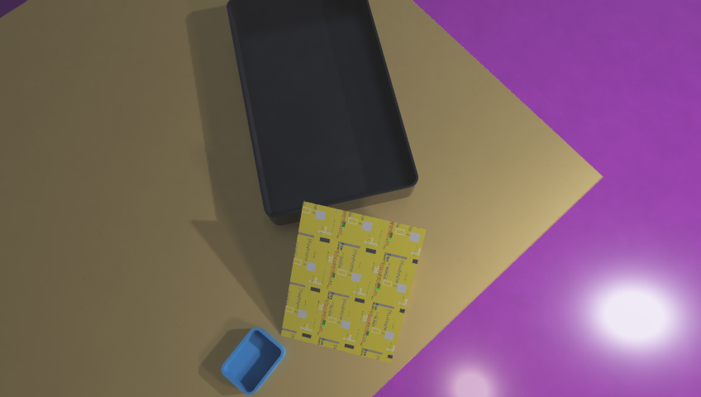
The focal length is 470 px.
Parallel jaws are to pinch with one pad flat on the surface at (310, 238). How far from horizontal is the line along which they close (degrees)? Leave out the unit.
56
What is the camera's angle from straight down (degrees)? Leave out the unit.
16
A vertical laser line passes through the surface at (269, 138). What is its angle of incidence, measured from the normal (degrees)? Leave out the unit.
0
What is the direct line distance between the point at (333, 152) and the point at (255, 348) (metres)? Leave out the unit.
0.278
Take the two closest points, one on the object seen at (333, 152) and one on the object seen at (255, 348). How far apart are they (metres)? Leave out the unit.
0.134
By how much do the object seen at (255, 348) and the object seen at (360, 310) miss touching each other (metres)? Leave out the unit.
0.007
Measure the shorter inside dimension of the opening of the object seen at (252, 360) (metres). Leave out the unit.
0.045
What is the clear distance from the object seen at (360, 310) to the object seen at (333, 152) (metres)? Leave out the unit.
0.004
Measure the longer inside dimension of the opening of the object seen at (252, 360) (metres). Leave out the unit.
0.062
